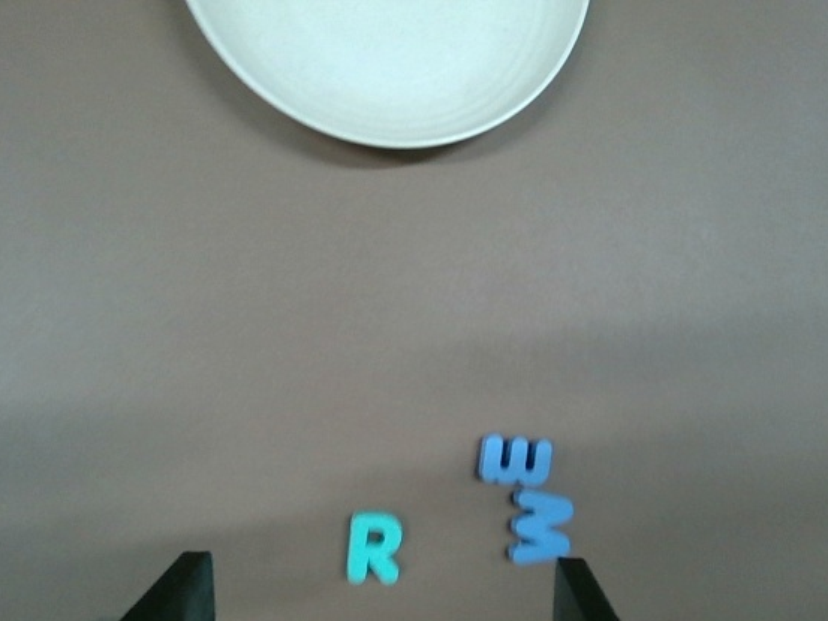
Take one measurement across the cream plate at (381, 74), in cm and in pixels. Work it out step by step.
Actual size ≈ 15.0 cm
Opposite edges: (237, 74), (556, 74)
Size in pixels = 556 − 237 = 319 px
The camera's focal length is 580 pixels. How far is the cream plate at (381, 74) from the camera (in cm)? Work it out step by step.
Distance = focal length × actual size ÷ size in pixels = 580 × 15.0 ÷ 319 = 27.3 cm
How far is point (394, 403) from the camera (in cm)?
30.0
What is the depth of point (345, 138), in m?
0.265
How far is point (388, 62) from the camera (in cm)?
28.8
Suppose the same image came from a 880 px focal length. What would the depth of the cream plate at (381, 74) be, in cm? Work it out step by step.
Distance = focal length × actual size ÷ size in pixels = 880 × 15.0 ÷ 319 = 41.4 cm
